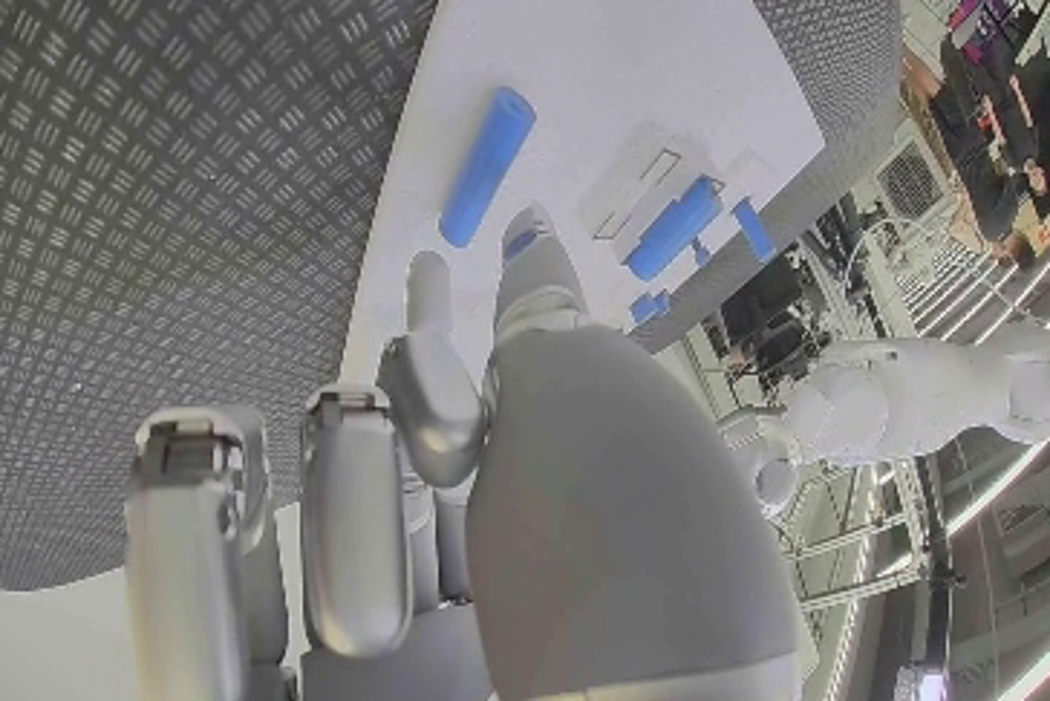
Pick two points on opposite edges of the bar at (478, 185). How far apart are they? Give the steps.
Physical size ≈ 5.2 cm
Edges: (453, 243), (519, 95)
Size in pixels = √((519 − 453)² + (243 − 95)²) = 162 px
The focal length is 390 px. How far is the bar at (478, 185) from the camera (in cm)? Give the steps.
Depth = focal length × physical size / size in pixels = 390 × 5.2 / 162 = 12.5 cm
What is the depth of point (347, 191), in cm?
12.5
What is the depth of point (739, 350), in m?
1.736
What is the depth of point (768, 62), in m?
0.152
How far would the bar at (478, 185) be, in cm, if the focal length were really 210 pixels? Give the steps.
Depth = focal length × physical size / size in pixels = 210 × 5.2 / 162 = 6.7 cm
